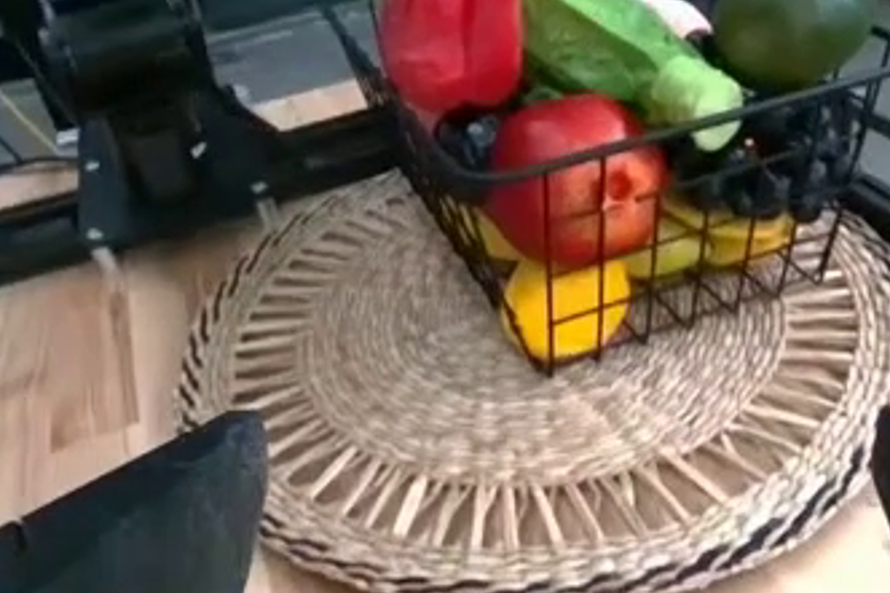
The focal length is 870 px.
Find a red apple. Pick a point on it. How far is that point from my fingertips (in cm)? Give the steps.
Where the fingertips would meet: at (586, 440), depth ≈ 10.9 cm
Red apple: at (572, 170), depth ≈ 35.5 cm
Forward = object depth - fingertip depth = 35.5 - 10.9 = 24.6 cm
Right of the fingertips ≈ 1.8 cm
Down from the fingertips ≈ -6.8 cm
Straight-line distance = √(forward² + right² + down²) = √(24.6² + 1.8² + (-6.8)²) = 25.6 cm
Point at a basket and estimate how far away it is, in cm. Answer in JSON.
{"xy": [703, 213], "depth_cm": 41.2}
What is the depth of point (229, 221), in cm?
57.7
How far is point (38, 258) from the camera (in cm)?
55.2
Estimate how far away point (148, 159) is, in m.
0.553
